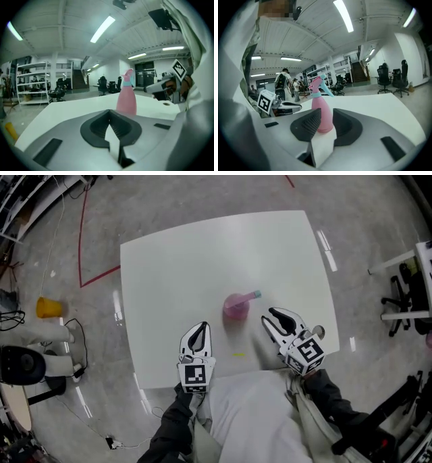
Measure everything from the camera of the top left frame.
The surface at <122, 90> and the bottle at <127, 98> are 1.2 inches apart.
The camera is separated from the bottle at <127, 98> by 6.0 inches.
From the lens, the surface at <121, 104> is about 6.3 inches away.
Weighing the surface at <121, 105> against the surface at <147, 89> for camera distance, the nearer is the surface at <121, 105>.
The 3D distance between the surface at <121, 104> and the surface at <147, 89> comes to 5.4 inches.
